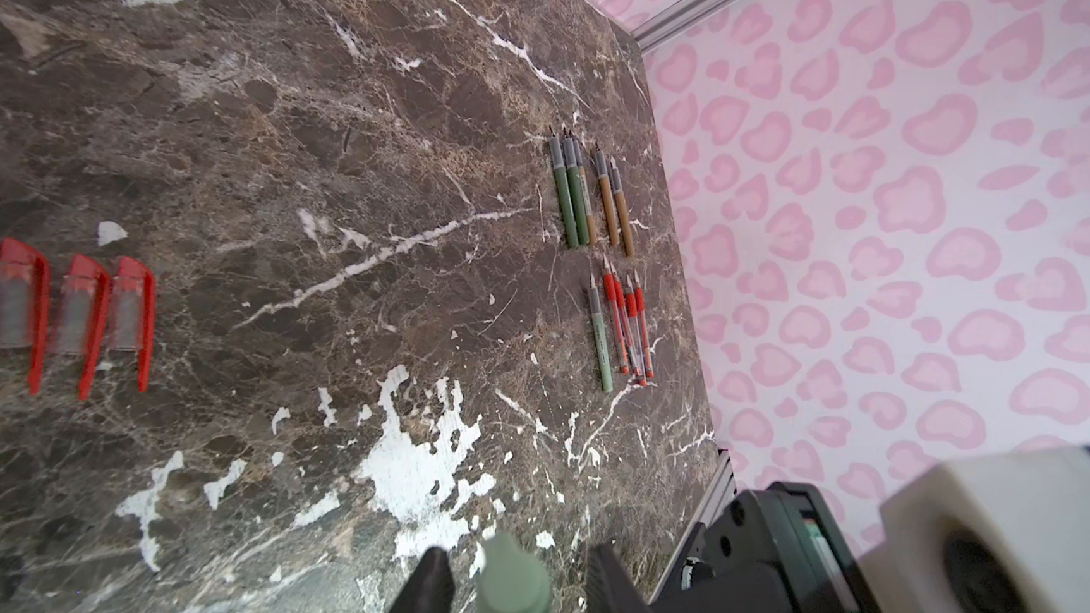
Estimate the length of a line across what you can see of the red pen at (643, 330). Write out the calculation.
Actual span ~ 13.6 cm
Opposite edges: (635, 271), (650, 377)
Span in pixels = sqrt((650 - 635)**2 + (377 - 271)**2) = 107 px
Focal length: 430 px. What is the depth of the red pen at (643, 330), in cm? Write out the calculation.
Distance = focal length * actual span / span in pixels = 430 * 13.6 / 107 = 54.7 cm
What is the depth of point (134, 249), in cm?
18.3
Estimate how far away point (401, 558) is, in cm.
25.9
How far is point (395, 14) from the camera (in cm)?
31.4
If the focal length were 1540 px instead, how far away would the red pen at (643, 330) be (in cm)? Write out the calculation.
Distance = focal length * actual span / span in pixels = 1540 * 13.6 / 107 = 195.7 cm
